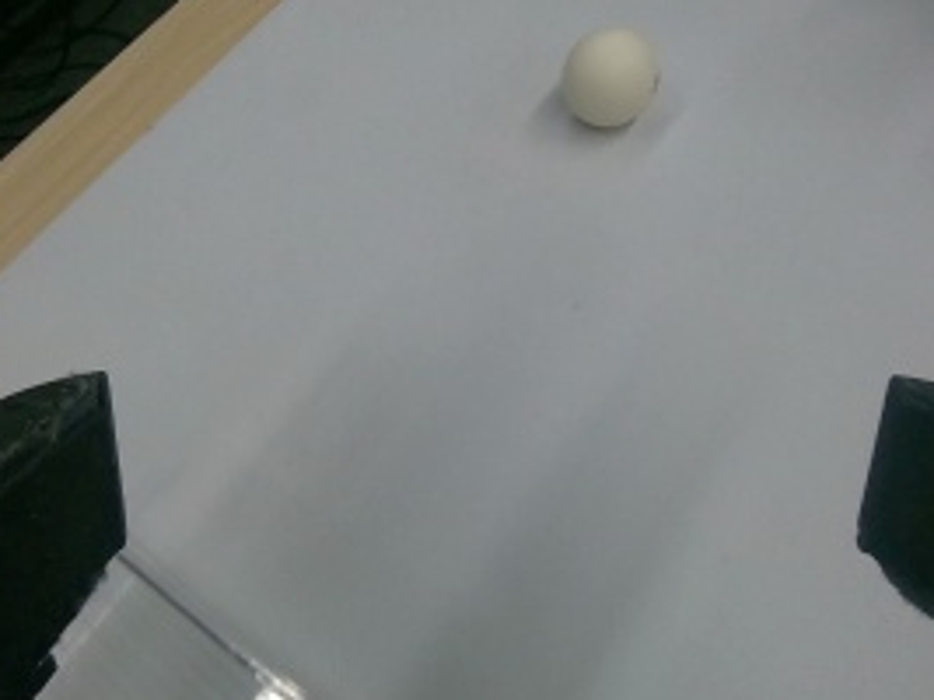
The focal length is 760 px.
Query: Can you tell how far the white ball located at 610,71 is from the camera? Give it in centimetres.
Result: about 30.6 centimetres
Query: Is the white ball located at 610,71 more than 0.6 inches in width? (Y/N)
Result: Y
